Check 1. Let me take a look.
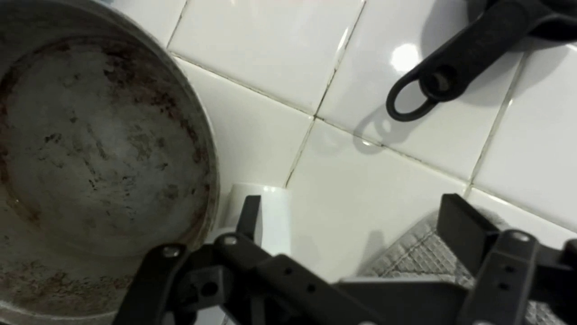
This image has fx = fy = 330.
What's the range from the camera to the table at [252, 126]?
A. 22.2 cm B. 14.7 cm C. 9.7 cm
A

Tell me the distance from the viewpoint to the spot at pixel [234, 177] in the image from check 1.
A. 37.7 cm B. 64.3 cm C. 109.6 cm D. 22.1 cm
D

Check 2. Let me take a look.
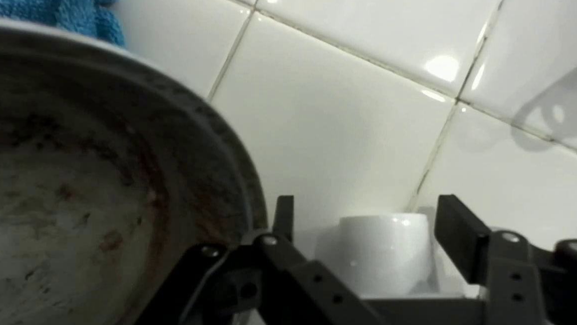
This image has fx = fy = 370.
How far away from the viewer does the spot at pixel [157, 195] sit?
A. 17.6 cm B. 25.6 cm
A

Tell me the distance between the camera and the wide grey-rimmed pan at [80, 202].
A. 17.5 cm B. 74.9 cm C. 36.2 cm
A

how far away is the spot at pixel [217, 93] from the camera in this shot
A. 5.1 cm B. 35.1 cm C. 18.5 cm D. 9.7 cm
C

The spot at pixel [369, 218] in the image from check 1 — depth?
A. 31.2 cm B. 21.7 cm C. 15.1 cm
B

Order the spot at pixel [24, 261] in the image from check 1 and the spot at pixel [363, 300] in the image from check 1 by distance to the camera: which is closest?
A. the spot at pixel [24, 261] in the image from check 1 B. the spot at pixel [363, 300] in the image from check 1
B

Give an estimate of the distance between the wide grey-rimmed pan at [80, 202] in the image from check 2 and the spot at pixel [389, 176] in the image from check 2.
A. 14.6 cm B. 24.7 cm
A

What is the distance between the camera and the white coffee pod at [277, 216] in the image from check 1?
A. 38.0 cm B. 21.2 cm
B

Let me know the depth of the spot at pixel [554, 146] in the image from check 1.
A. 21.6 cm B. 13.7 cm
A

